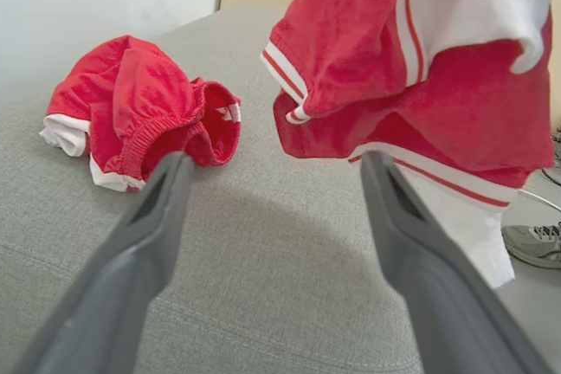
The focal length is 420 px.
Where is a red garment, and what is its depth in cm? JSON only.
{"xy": [132, 114], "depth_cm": 33.7}
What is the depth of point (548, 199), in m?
1.265
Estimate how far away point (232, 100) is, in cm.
41.9
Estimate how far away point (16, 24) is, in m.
0.738
